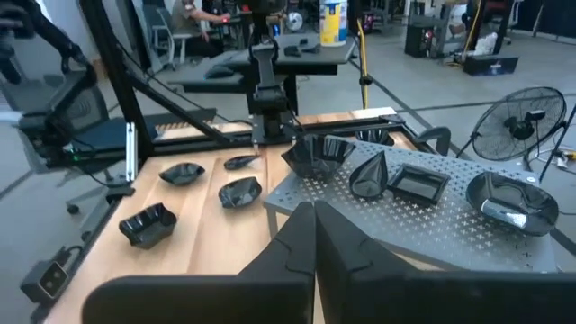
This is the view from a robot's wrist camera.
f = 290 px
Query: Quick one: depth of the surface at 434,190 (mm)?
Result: roughly 364 millimetres
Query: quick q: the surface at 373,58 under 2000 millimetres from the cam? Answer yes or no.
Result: no
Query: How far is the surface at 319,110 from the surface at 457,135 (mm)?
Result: roughly 1281 millimetres
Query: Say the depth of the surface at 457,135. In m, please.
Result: roughly 2.447 metres
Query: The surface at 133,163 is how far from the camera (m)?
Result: roughly 0.739 metres
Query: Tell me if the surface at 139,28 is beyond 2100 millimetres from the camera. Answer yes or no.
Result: yes
